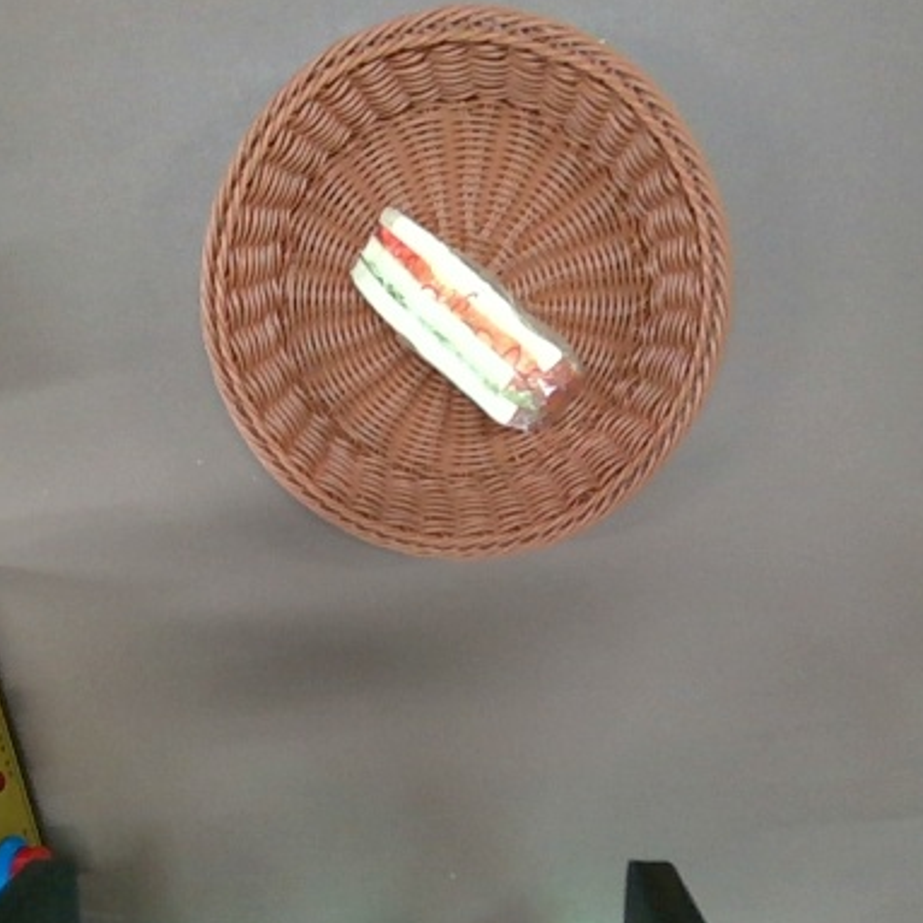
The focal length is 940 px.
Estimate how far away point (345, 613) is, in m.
0.637
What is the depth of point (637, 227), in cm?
54.1
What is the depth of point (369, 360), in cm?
57.0
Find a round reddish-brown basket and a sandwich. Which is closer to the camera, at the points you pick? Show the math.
Round reddish-brown basket: at (285, 348), depth ≈ 56.4 cm
Sandwich: at (456, 319), depth ≈ 48.0 cm
Comparison: 48.0 < 56.4
Answer: sandwich
